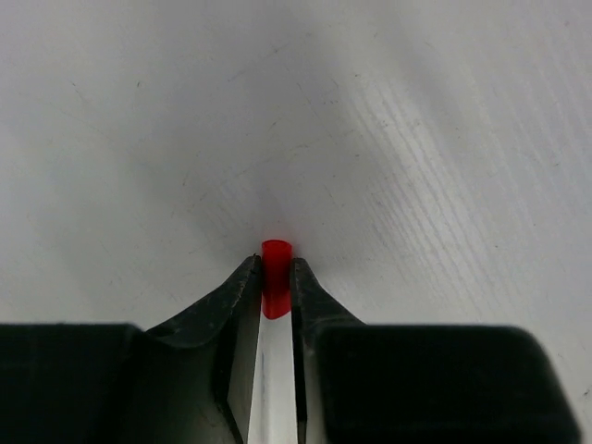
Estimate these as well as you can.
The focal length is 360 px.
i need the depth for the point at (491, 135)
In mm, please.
Roughly 126 mm.
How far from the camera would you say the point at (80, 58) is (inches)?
Roughly 5.1 in.
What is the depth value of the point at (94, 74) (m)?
Roughly 0.130 m.
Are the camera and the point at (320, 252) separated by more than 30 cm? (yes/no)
No.
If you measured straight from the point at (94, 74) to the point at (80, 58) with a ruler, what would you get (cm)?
Roughly 0.7 cm.
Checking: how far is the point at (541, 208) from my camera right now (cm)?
Roughly 13.4 cm.
